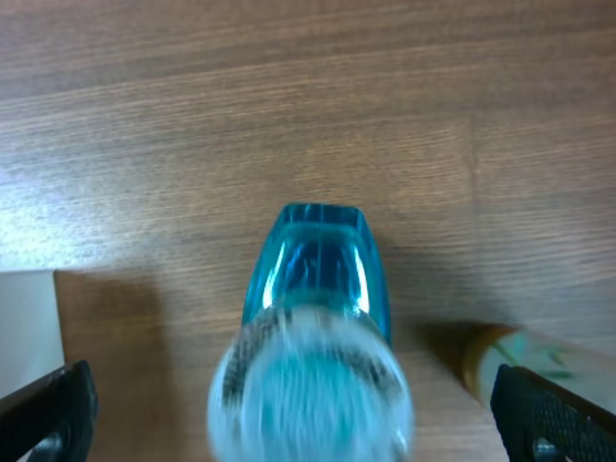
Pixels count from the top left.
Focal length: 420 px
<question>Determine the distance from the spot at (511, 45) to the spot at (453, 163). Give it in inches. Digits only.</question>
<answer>3.0</answer>
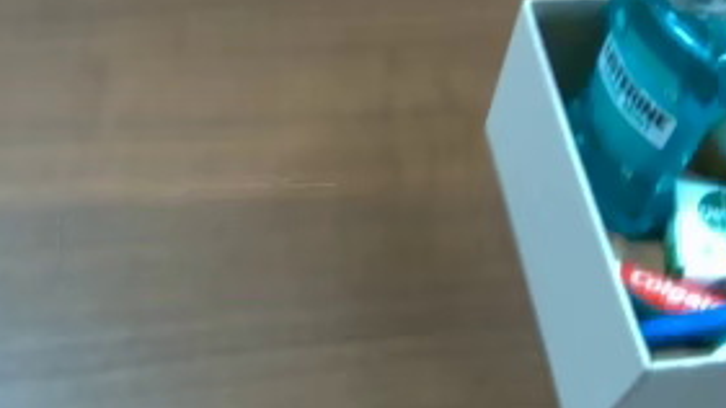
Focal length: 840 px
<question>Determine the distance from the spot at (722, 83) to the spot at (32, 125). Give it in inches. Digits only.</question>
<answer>13.6</answer>
